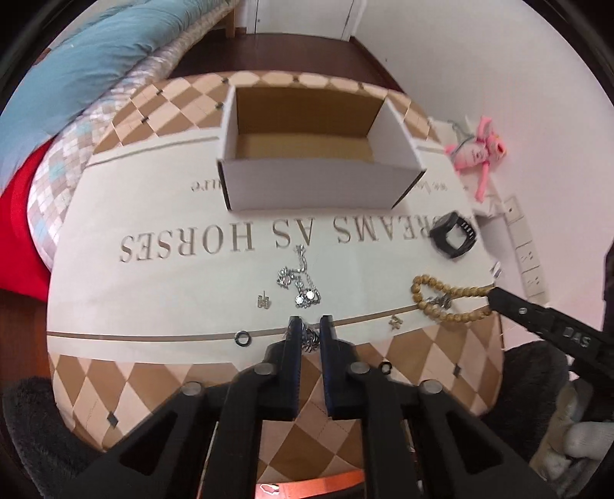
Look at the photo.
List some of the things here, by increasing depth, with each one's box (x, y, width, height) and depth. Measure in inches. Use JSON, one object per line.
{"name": "gold earring", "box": [257, 291, 14, 19], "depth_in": 7.7}
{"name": "black smartwatch", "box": [429, 211, 47, 48], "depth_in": 9.1}
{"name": "white cardboard box", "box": [218, 87, 207, 124], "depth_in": 10.0}
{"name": "pink plush toy", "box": [446, 116, 61, 87], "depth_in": 22.8}

